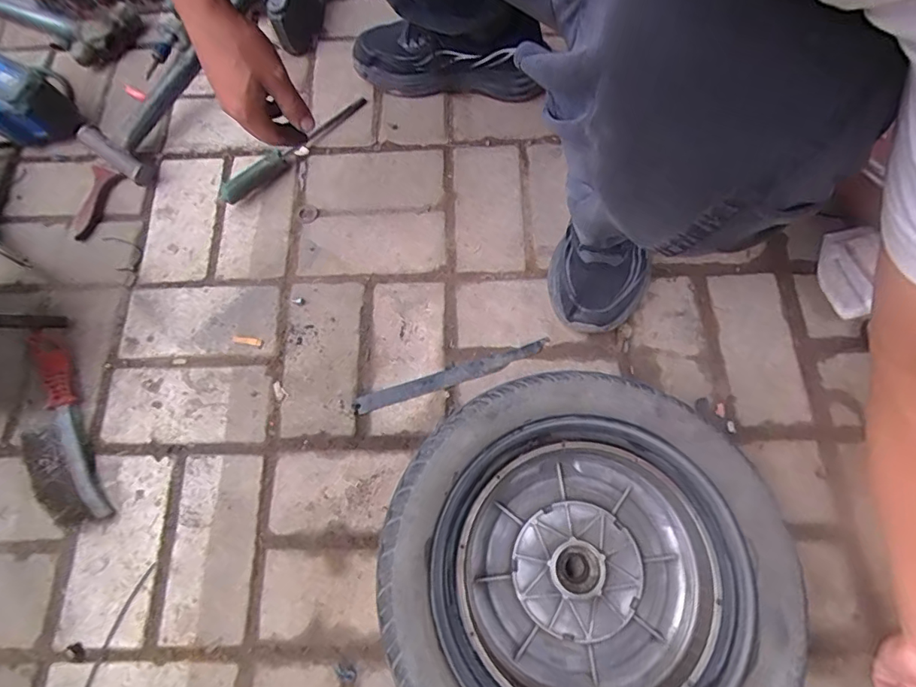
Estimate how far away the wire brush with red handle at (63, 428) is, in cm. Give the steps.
Edge pixels: (31, 334), (84, 521)
Physical size across the view ≈ 21.1 cm
Size in pixels = √((84 - 31)² + (521 - 334)²) = 194 px
Focal length ≈ 500 px
Depth = focal length × physical size / size in pixels = 500 × 21.1 / 194 = 54.4 cm
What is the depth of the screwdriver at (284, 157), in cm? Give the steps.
Edge pixels: (218, 199), (367, 101)
Physical size across the view ≈ 23.6 cm
Size in pixels = √((367 - 218)² + (199 - 101)²) = 178 px
Depth = focal length × physical size / size in pixels = 500 × 23.6 / 178 = 66.3 cm
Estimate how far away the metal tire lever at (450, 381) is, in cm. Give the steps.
Edge pixels: (353, 409), (544, 346)
Physical size across the view ≈ 23.1 cm
Size in pixels = √((544 - 353)² + (409 - 346)²) = 201 px
Depth = focal length × physical size / size in pixels = 500 × 23.1 / 201 = 57.5 cm
